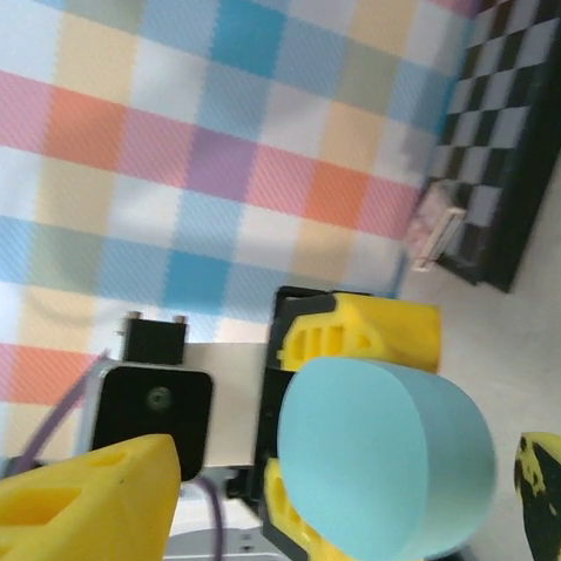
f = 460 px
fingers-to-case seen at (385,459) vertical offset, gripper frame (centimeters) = down 0.1
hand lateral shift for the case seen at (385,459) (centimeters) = right 0.8
